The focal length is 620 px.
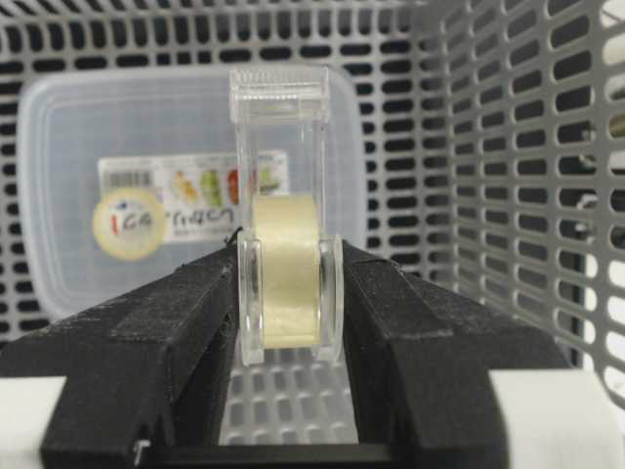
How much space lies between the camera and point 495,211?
41.5 centimetres

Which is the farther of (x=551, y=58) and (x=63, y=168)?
(x=63, y=168)

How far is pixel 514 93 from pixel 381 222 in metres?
0.144

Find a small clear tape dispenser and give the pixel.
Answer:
(285, 225)

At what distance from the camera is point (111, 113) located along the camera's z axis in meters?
0.379

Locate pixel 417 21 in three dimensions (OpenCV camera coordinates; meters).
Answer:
(0.087, -0.155, 0.463)

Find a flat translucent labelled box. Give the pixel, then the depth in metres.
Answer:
(118, 147), 0.380 metres

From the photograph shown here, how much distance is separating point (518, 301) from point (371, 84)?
194 millimetres

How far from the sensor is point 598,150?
296 millimetres

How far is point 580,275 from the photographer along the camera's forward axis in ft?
1.029

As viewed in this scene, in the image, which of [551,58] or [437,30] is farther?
[437,30]

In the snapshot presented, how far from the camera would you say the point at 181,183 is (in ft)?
1.259

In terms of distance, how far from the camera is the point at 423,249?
480 millimetres

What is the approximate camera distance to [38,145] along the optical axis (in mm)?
376

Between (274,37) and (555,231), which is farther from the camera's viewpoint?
(274,37)

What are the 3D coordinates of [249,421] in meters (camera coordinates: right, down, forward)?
(-0.033, 0.121, 0.392)

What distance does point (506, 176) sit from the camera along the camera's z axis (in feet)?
1.258

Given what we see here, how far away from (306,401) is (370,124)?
210 millimetres

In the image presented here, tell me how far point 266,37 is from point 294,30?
24 mm
